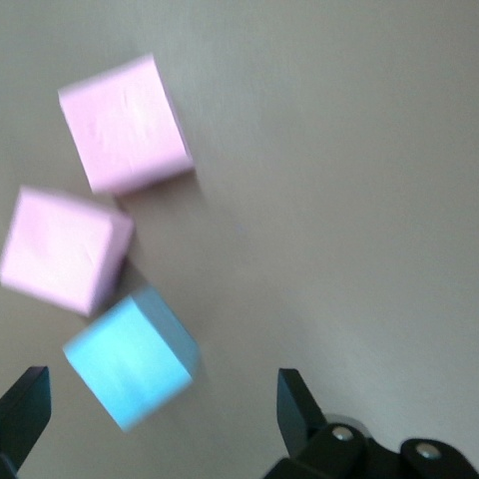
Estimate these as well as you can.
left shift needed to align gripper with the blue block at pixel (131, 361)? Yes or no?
Yes

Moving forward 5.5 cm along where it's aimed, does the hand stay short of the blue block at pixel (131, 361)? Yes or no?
Yes

